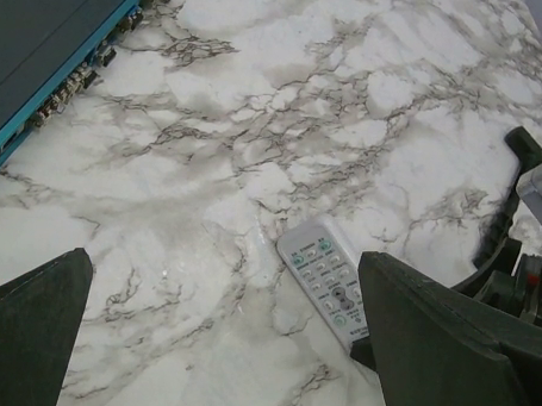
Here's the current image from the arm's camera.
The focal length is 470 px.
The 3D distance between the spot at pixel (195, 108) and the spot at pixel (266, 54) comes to 9.7 cm.
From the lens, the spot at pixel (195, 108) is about 34.9 cm away.
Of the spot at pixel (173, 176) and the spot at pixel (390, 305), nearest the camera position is the spot at pixel (390, 305).
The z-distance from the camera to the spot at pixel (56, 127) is 28.9 cm.
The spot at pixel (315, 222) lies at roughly 33.1 cm from the camera.
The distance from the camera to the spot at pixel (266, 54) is 40.5 cm.
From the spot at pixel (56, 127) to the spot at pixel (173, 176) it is 8.1 cm.
